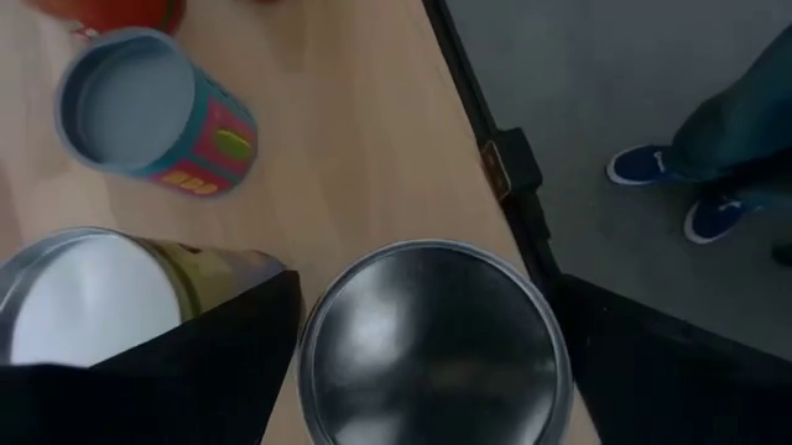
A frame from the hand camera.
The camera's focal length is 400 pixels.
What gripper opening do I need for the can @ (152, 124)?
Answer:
59 mm
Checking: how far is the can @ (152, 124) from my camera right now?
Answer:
176 mm
